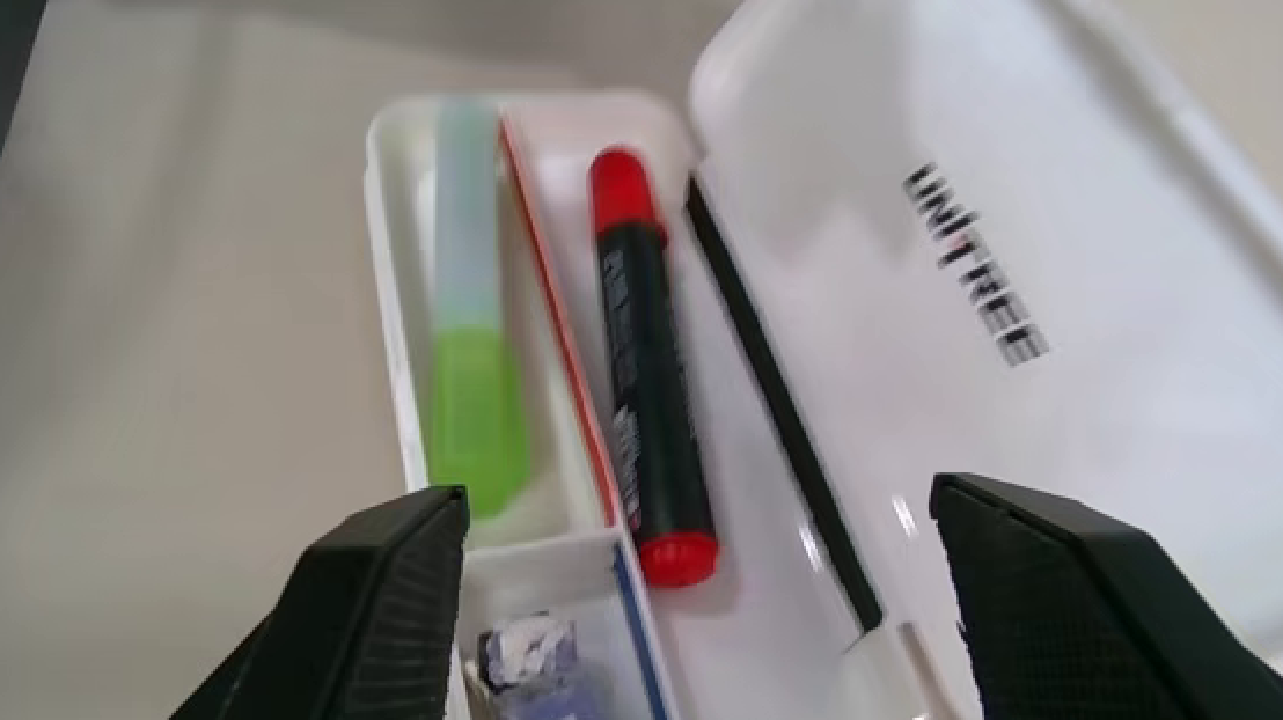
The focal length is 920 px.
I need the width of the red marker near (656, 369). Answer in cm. 1.7 cm.
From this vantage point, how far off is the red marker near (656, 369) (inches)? 8.3 in.
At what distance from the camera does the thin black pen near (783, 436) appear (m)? 0.217 m.
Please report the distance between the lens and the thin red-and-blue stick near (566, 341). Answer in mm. 214 mm.
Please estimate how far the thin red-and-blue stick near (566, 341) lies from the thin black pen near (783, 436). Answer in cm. 5.6 cm.
